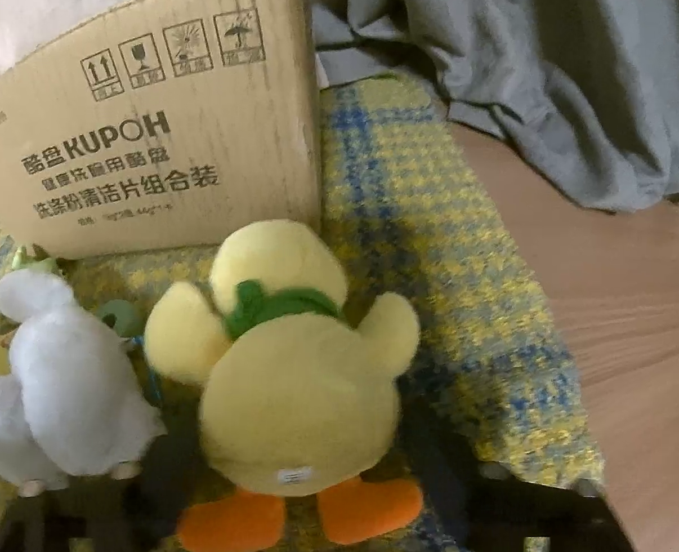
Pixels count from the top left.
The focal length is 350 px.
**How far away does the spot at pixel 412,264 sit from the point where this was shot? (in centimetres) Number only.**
18.9

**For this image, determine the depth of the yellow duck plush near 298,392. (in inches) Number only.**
3.6

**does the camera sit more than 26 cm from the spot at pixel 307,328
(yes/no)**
No

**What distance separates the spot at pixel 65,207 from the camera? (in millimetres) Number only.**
161

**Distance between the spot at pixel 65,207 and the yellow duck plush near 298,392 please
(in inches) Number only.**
7.3

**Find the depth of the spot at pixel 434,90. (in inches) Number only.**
14.0

